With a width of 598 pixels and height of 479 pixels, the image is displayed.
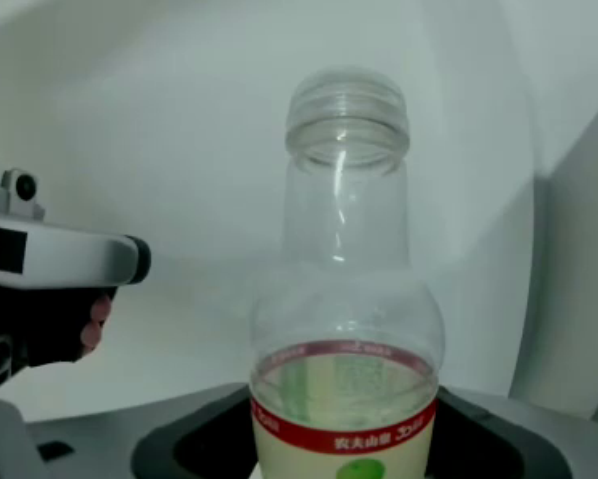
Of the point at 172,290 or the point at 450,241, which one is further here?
the point at 450,241

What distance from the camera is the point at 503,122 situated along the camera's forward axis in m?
0.264

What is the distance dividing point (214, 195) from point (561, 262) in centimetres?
52.3

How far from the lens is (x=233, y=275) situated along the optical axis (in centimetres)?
29.5

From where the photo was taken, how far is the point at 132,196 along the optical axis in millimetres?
248

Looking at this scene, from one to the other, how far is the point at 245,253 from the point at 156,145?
0.157 metres

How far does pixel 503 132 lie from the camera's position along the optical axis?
10.55 inches

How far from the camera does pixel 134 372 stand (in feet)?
0.851

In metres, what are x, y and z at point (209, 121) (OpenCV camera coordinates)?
(-0.103, -0.134, 0.268)

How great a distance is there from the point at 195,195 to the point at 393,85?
1.050ft

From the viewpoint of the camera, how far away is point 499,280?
0.315m

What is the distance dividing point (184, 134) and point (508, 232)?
17.99 inches

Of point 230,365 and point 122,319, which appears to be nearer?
point 122,319

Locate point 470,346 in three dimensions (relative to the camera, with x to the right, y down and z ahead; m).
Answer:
(0.343, 0.214, 0.384)

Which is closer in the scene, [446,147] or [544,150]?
[544,150]

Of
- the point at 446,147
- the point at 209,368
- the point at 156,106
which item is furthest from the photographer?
the point at 446,147

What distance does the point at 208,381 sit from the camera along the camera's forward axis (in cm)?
29.3

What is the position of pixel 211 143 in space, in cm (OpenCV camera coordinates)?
(-10.0, -10.8, 27.1)

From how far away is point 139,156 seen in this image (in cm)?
24.7

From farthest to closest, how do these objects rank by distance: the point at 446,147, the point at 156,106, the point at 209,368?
the point at 446,147
the point at 209,368
the point at 156,106

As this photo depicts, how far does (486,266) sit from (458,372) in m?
0.272

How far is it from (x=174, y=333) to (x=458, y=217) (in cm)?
47.3

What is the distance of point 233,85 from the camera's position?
271mm
